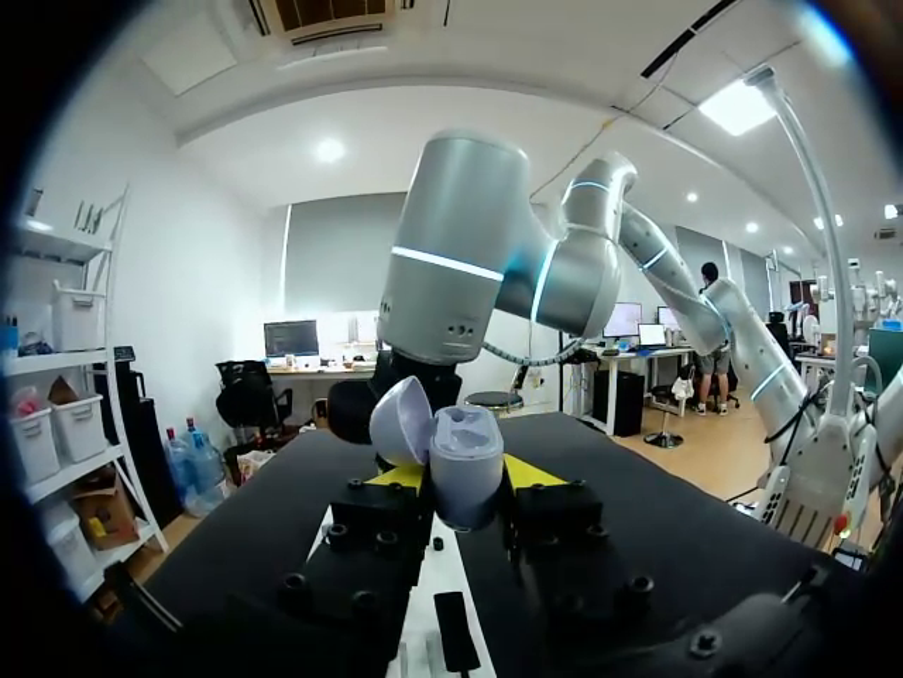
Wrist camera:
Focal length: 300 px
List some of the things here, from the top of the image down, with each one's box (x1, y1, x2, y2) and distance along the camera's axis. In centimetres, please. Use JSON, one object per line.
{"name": "computer monitor", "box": [602, 302, 642, 339], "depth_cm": 262.6}
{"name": "computer monitor", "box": [657, 307, 680, 332], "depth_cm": 296.2}
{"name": "computer monitor", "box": [264, 319, 319, 357], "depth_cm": 243.1}
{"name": "computer monitor", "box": [638, 323, 666, 347], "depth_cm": 250.7}
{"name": "white desk", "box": [578, 346, 693, 436], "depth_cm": 224.8}
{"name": "black office chair", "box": [216, 360, 293, 435], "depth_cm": 158.2}
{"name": "black computer tower", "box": [593, 370, 645, 436], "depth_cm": 216.9}
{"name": "round black stool", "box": [643, 386, 684, 449], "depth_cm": 188.8}
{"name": "round black stool", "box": [464, 391, 523, 417], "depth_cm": 171.9}

